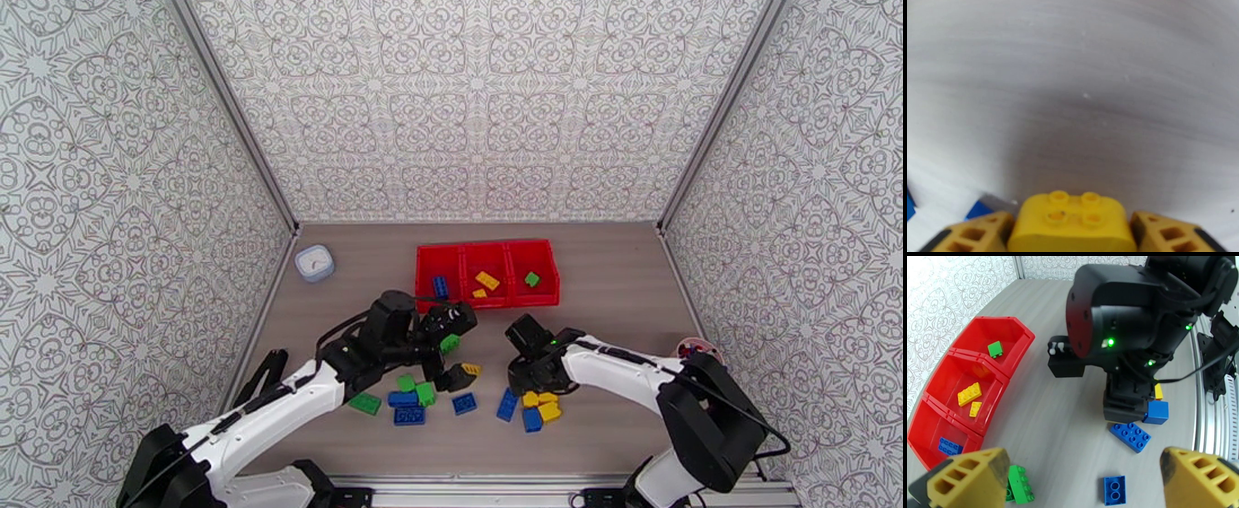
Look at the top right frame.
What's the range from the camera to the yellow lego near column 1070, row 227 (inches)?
2.6
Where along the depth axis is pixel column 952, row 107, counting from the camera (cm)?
8.9
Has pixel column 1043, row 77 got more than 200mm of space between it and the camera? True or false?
false
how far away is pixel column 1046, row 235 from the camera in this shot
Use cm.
6.3
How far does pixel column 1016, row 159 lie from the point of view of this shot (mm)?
95
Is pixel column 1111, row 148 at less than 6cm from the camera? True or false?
false
